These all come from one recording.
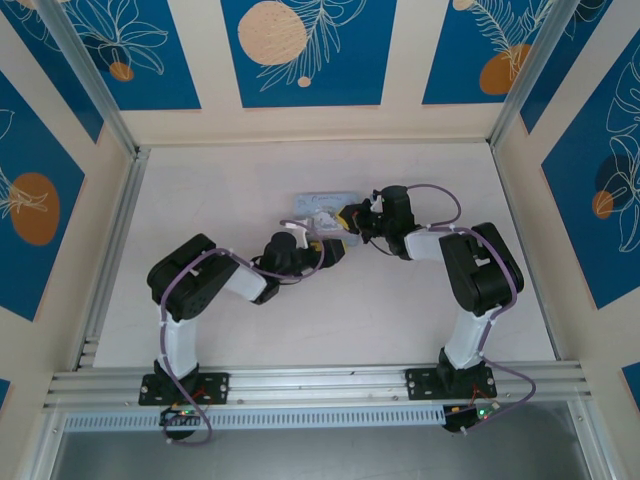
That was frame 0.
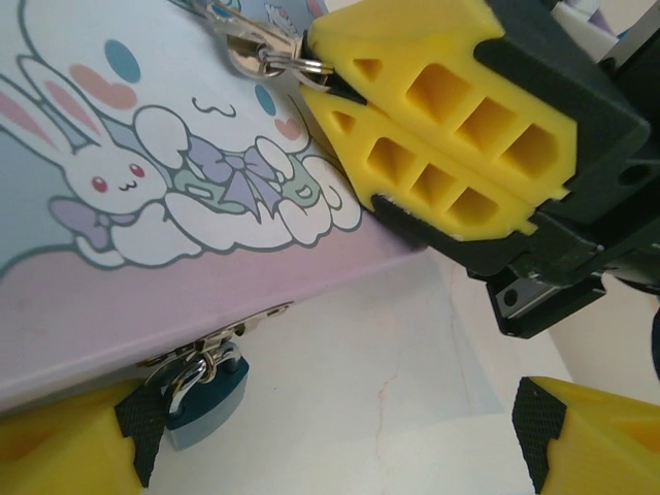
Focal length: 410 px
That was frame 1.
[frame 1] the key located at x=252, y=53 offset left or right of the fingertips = Left 19 mm
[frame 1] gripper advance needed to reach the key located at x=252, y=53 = 31 mm
